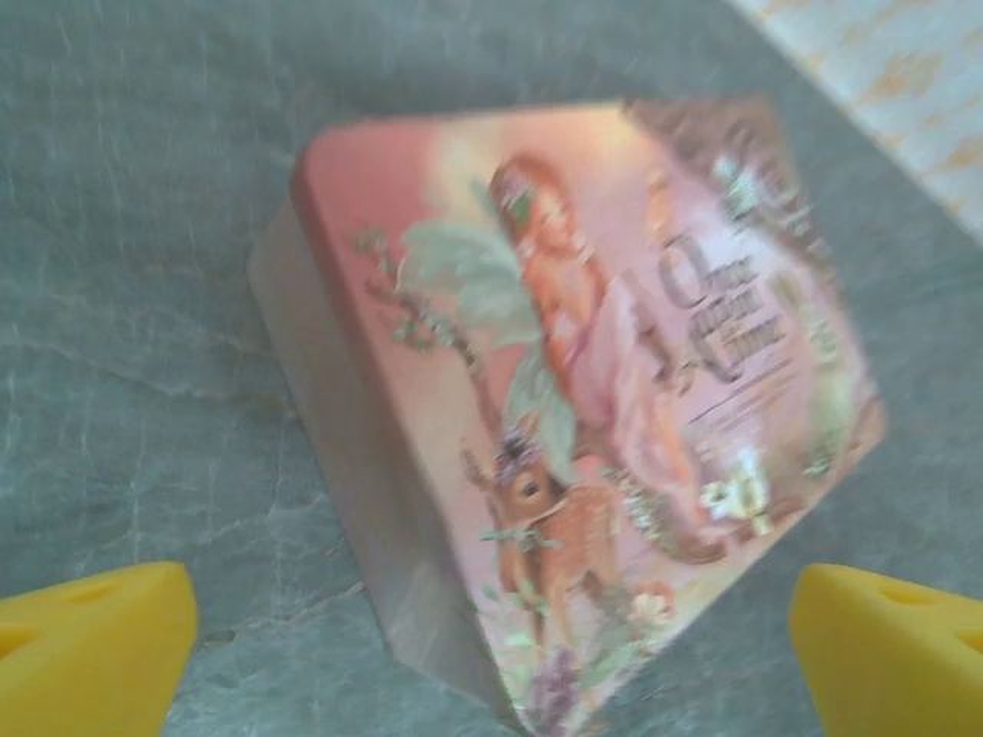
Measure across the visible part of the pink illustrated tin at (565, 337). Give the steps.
True size ≈ 17.7 cm
Edge pixels: (480, 113), (678, 633)
Size in pixels = √((678 - 480)² + (633 - 113)²) = 556 px
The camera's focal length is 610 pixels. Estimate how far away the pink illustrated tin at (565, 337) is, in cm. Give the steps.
Depth = focal length · true size / size in pixels = 610 · 17.7 / 556 = 19.4 cm
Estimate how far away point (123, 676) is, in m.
0.078
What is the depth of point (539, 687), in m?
0.161
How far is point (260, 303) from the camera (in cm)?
22.3
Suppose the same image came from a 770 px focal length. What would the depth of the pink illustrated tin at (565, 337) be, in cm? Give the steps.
Depth = focal length · true size / size in pixels = 770 · 17.7 / 556 = 24.5 cm
